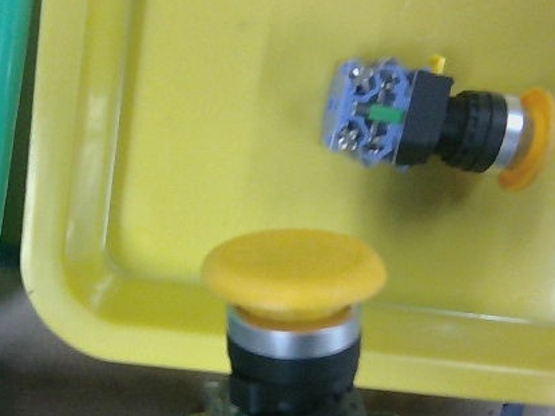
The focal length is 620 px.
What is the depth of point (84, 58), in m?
0.234
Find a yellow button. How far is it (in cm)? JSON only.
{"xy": [282, 274], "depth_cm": 12.8}
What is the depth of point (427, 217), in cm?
27.3
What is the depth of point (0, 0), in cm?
22.1
